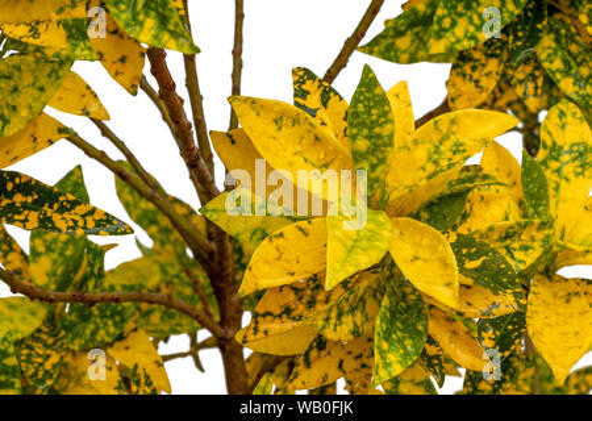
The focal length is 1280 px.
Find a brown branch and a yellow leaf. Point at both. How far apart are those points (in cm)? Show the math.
Brown branch: at (182, 126), depth ~ 106.1 cm
Yellow leaf: at (290, 138), depth ~ 100.6 cm
Offset across the image ~ 9.1 cm
Depth offset = 106.1 - 100.6 = 5.5 cm
Distance = sqrt(offset across the image**2 + depth offset**2) = sqrt(9.1**2 + 5.5**2) = 10.6 cm
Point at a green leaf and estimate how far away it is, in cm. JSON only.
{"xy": [371, 132], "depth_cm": 99.9}
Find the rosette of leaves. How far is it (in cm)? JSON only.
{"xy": [399, 249], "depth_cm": 96.7}
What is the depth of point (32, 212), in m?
1.07
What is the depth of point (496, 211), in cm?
108.1
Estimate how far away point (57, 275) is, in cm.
132.2
